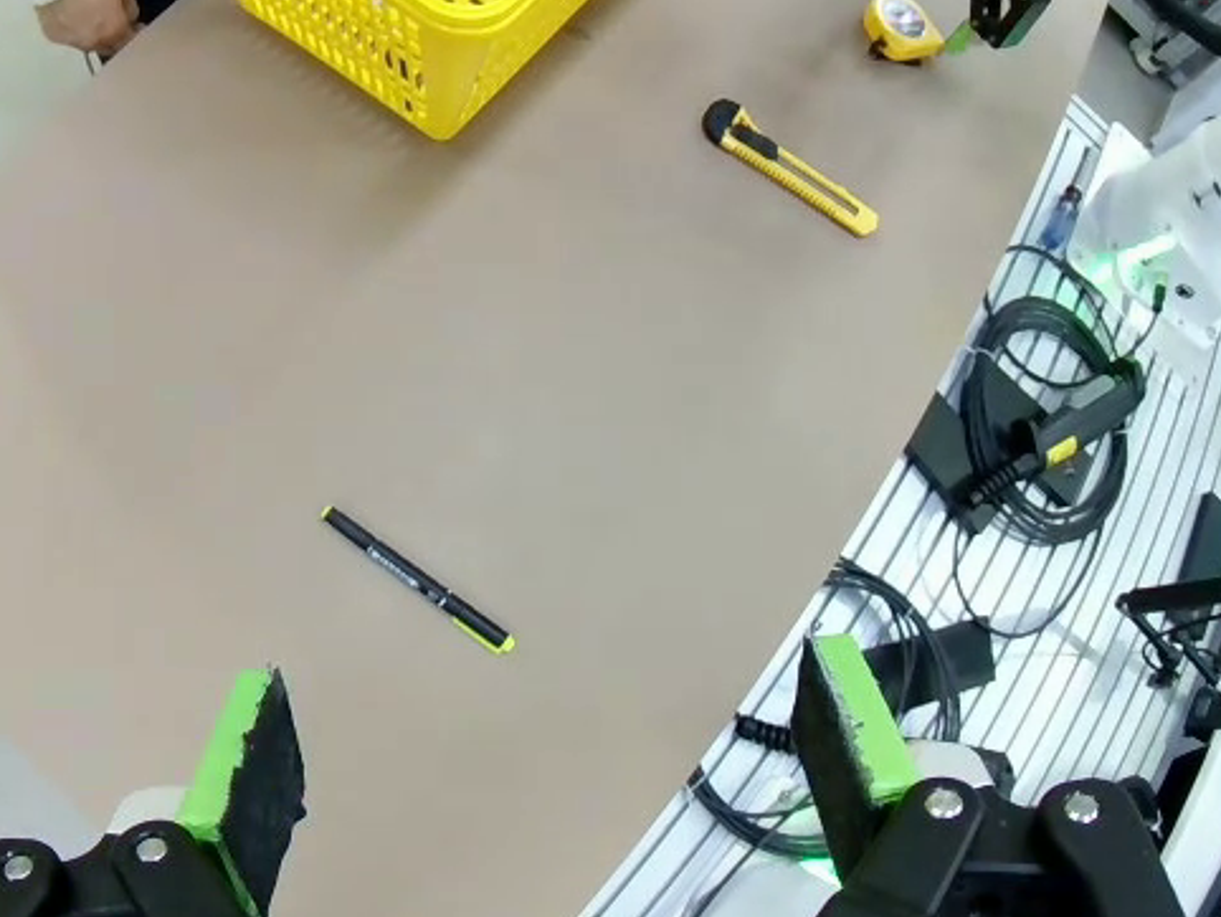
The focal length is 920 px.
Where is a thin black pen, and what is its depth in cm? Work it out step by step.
Position in the image: (419, 581)
Edges: (322, 512), (511, 650)
Span in the image = sqrt((511 - 322)**2 + (650 - 512)**2) = 234 px
Actual span ~ 13.5 cm
Depth = focal length * actual span / span in the image = 920 * 13.5 / 234 = 53.1 cm
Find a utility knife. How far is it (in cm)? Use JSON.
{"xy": [789, 168], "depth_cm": 60.7}
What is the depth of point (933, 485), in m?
0.722
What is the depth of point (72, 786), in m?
0.477
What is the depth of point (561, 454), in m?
0.551
